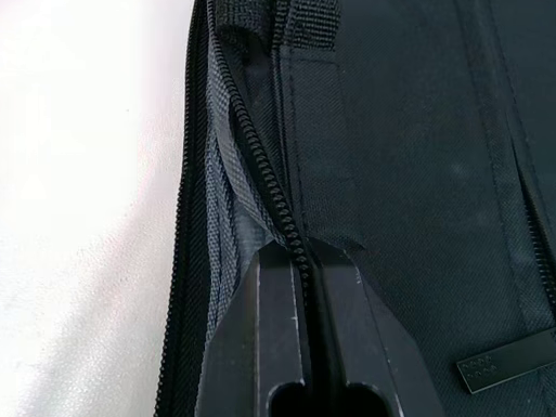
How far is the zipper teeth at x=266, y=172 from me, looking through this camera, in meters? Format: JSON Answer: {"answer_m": 0.092}
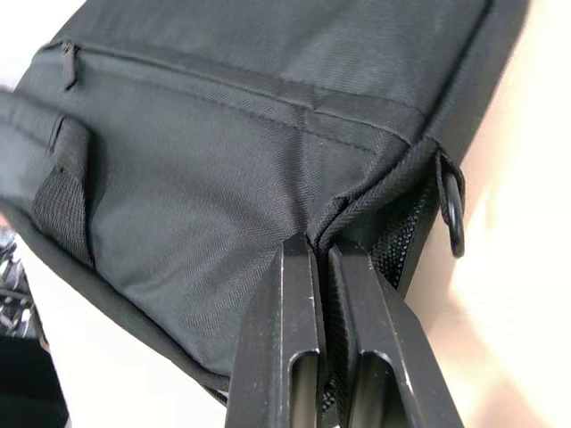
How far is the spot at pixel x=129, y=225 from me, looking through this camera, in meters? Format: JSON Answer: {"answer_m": 0.156}
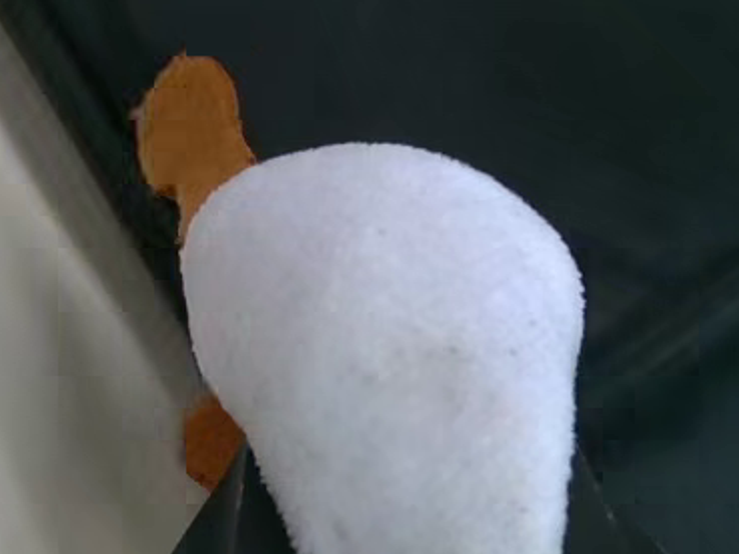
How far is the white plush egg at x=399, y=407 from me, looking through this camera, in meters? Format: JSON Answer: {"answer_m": 0.059}
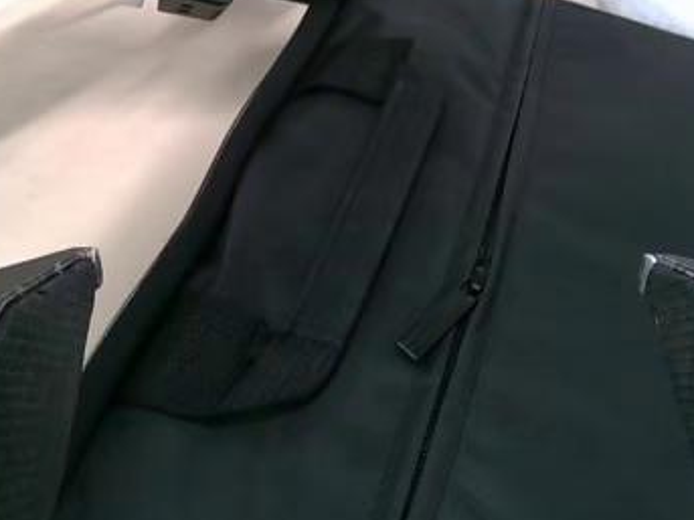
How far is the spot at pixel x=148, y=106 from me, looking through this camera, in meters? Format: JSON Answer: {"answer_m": 0.359}
